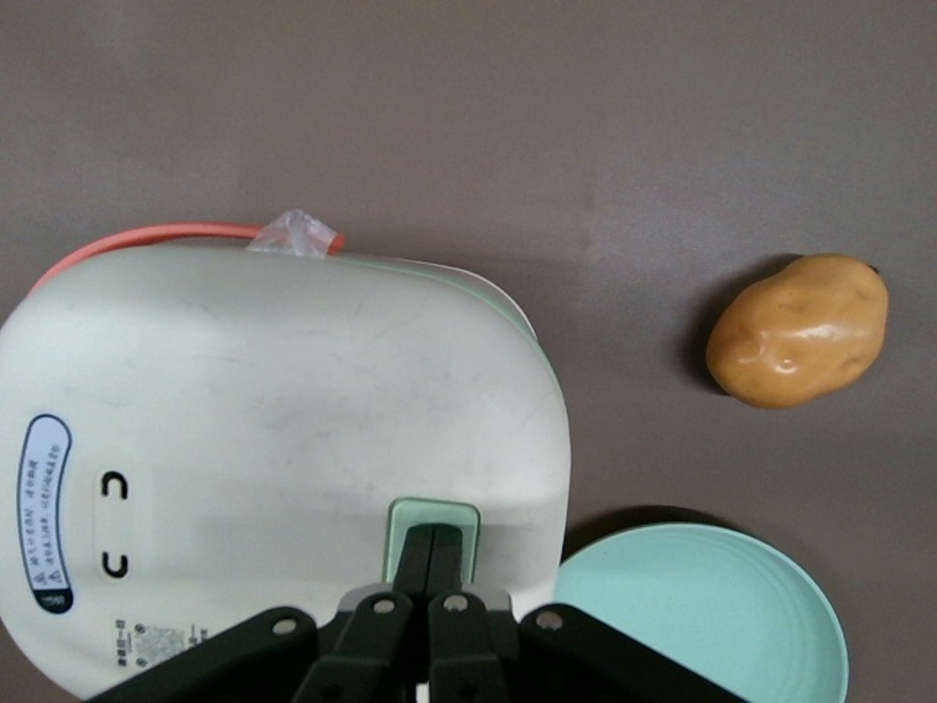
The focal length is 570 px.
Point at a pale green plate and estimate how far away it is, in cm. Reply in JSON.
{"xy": [710, 596], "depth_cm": 34.3}
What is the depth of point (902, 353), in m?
0.32
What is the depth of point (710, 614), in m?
0.35
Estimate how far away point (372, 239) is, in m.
0.33
